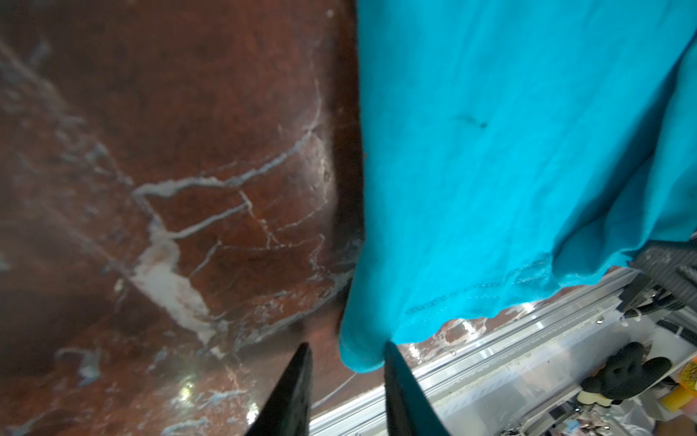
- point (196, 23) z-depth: 0.041 m
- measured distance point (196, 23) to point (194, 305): 0.065 m
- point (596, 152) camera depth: 0.082 m
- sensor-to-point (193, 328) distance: 0.075 m
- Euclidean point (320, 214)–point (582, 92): 0.078 m
